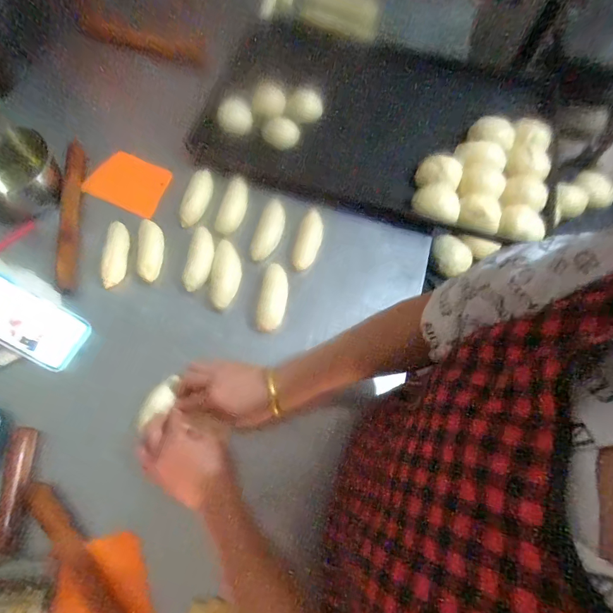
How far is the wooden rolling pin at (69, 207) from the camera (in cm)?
59.8
